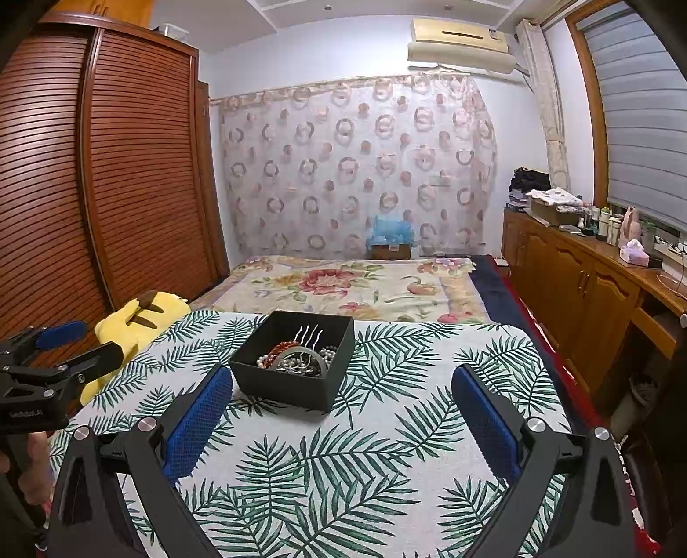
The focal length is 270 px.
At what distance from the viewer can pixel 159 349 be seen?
0.415 m

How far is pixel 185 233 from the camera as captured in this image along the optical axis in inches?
46.69

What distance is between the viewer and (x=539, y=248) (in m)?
1.440

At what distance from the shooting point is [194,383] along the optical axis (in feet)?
1.101

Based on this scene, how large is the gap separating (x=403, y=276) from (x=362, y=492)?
119.7cm

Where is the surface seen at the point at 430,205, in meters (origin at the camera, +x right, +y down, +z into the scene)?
(0.698, -0.599, 2.062)

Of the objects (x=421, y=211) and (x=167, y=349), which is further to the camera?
(x=421, y=211)

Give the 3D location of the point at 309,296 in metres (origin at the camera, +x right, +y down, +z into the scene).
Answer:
(-0.154, 0.080, 1.214)

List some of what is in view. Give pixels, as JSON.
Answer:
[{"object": "hair comb", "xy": [307, 342]}]

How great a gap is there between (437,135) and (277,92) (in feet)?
4.477

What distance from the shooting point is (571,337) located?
41.28 inches

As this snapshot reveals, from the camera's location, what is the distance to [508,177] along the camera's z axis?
1.846 metres

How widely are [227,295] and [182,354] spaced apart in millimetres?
801

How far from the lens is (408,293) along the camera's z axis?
1170 millimetres

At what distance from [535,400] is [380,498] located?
0.734ft

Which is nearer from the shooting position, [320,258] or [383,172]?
[383,172]

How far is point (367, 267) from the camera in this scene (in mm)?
1467

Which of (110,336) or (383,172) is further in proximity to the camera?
(383,172)
